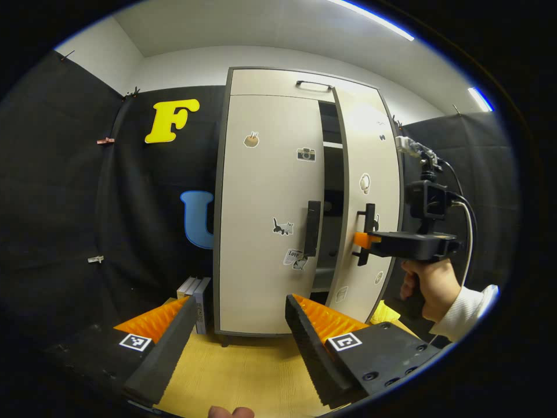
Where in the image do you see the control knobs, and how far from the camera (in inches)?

I'd need a view that shows the control knobs, and this one doesn't.

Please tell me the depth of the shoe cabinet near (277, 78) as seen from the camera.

17.9 inches, roughly.

